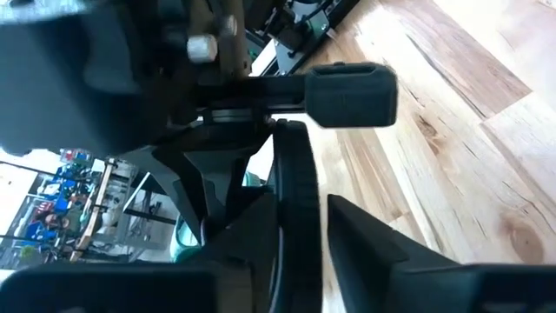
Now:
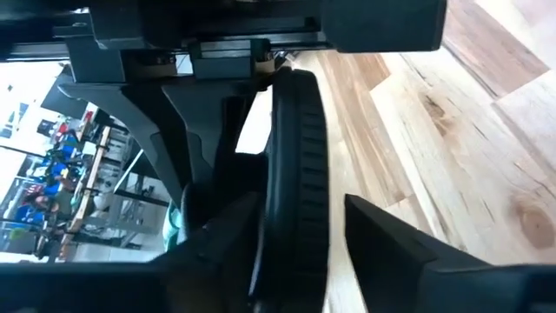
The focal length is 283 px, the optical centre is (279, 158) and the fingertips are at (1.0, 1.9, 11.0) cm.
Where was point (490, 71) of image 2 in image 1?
[477, 93]
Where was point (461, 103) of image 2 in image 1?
[452, 122]
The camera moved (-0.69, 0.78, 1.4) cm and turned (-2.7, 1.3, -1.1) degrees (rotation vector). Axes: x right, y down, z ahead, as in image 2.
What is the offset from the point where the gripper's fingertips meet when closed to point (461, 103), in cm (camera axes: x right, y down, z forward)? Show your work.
In image 1: (452, 122)
Lens distortion: small
Without the rotation = (452, 122) rotated by (2.7, -1.3, 1.1) degrees = (445, 112)
Parallax in x = 445 - 461 = -16 px
Pixels from centre = 445 - 279 = 166 px
Depth = (focal length × move right - pixels from centre × move ahead) / parallax = (283 × (-0.69) - 166 × 1.4) / (-16) = (-195.27 - 232.4) / (-16) = -427.67 / (-16) = 26.7 cm
Right of the camera ≈ 17.4 cm
Down from the camera ≈ -5.3 cm
From the fingertips = (right, down, depth) - fingertips = (17.4, -5.3, 26.7) - (1.0, 1.9, 11.0) = (16.4, -7.2, 15.7) cm
Between the fingers? no
